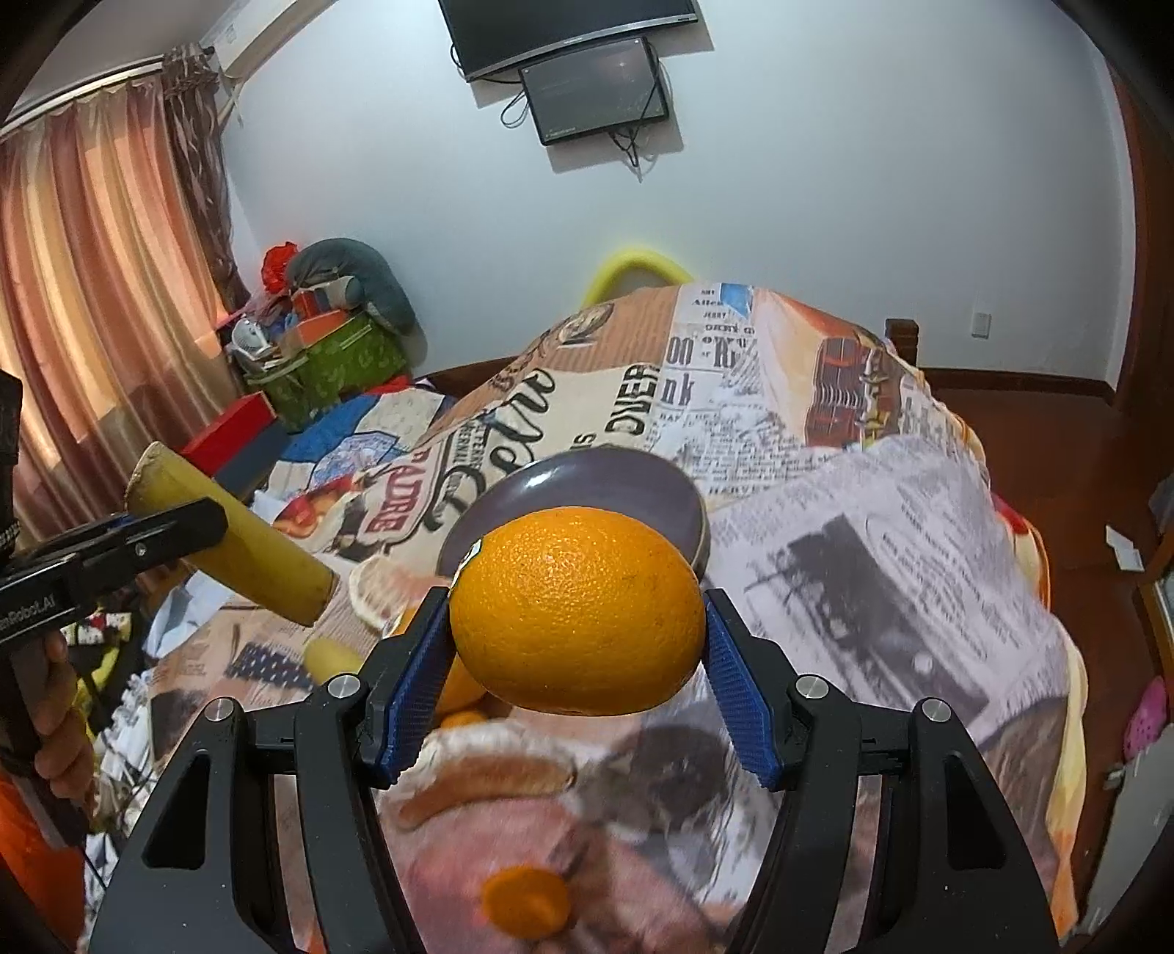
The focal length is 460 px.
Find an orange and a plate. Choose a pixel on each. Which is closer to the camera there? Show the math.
Orange: at (577, 610), depth ≈ 8.5 cm
Plate: at (637, 485), depth ≈ 34.3 cm
Compare the depths: 8.5 < 34.3
Closer: orange
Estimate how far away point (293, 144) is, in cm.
121.1
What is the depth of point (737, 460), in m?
0.370
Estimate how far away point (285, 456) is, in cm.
95.2
